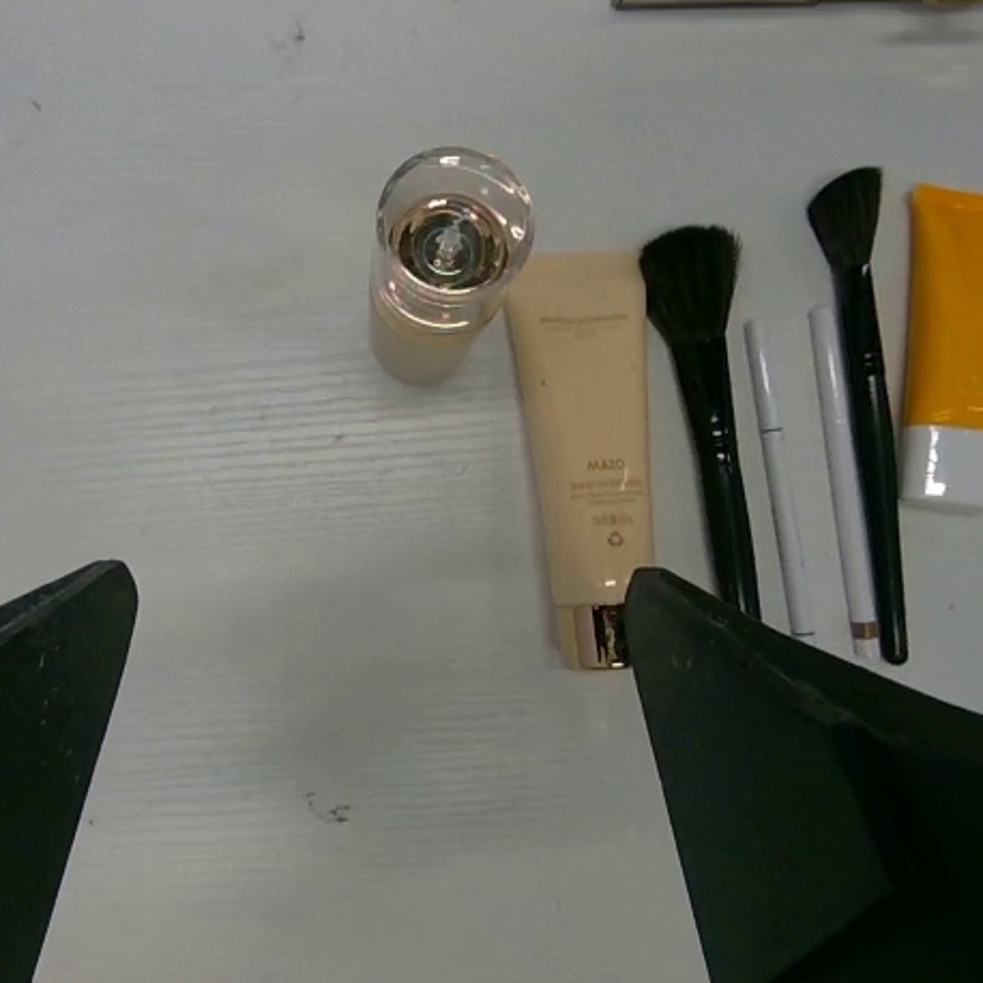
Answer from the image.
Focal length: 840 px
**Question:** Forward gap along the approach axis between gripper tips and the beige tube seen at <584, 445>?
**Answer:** 10.3 cm forward.

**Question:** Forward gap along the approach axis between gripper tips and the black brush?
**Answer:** 13.2 cm forward.

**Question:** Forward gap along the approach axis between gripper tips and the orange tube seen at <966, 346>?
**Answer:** 14.2 cm forward.

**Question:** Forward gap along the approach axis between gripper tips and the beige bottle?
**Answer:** 8.2 cm forward.

